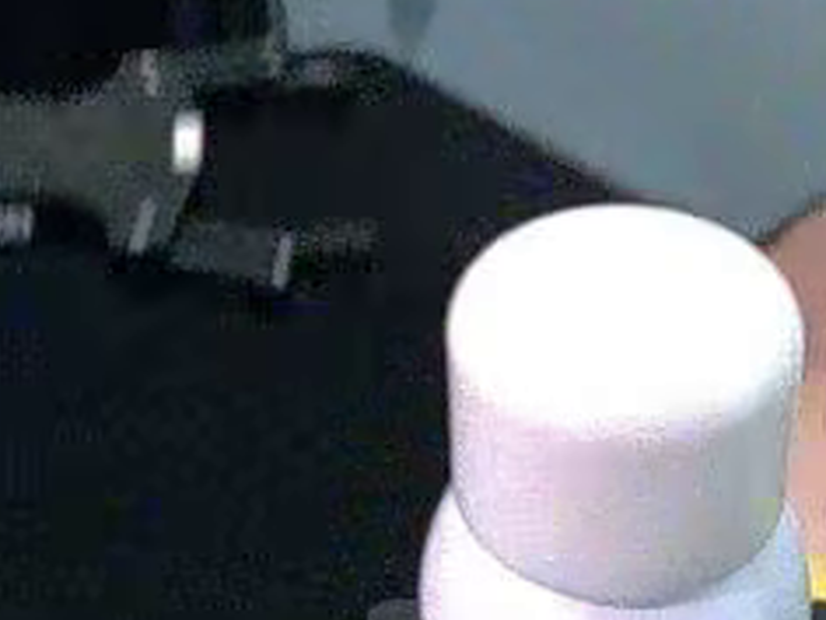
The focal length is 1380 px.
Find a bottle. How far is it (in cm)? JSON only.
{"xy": [610, 565], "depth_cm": 12.2}
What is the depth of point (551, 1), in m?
0.760
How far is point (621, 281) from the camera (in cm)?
12.4
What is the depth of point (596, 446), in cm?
11.5
